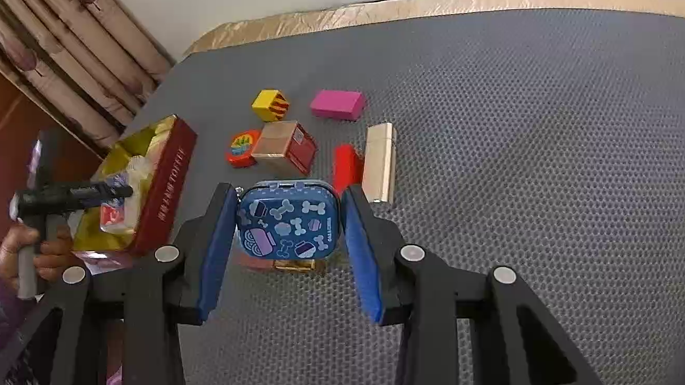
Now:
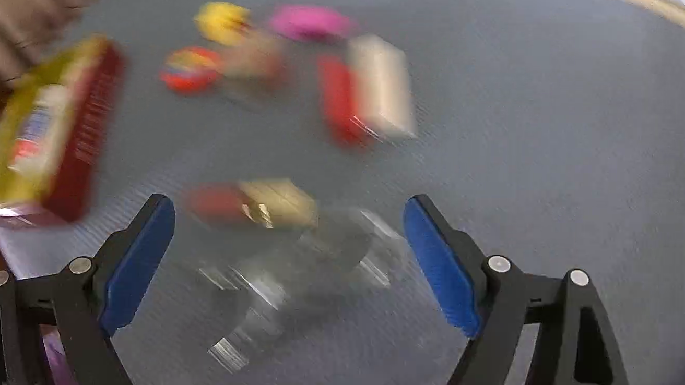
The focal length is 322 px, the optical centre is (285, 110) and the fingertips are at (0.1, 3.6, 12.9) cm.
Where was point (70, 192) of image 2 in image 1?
[151, 244]
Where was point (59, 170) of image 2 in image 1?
[142, 228]
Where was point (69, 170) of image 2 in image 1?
[150, 228]
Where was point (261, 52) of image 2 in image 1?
[293, 133]
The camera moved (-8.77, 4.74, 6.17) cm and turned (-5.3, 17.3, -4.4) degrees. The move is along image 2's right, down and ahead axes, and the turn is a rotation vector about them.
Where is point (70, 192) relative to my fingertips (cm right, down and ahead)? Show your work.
In image 1: (151, 244)
Lens distortion: too large to triangulate
Depth ≈ 26.3 cm
Right of the camera ≈ -21.6 cm
Down from the camera ≈ 8.3 cm
Offset = (right, down, depth) - fingertips = (-21.6, 8.3, 26.3) - (0.1, 3.6, 12.9) = (-21.7, 4.7, 13.4) cm
Between the fingers? no
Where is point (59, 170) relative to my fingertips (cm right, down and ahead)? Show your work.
In image 1: (142, 228)
Lens distortion: too large to triangulate
Depth ≈ 25.9 cm
Right of the camera ≈ -22.6 cm
Down from the camera ≈ 6.1 cm
Offset = (right, down, depth) - fingertips = (-22.6, 6.1, 25.9) - (0.1, 3.6, 12.9) = (-22.7, 2.5, 13.0) cm
Between the fingers? no
